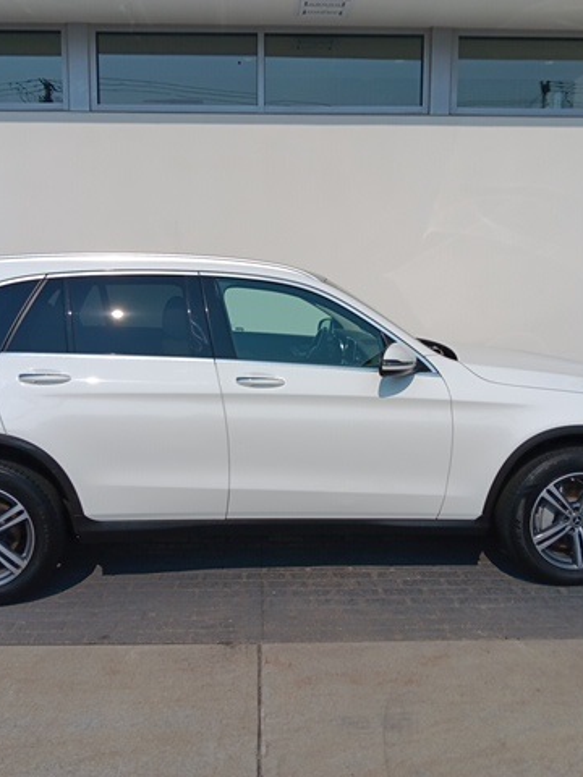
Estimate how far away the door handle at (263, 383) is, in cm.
365.0
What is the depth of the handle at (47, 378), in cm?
356.4
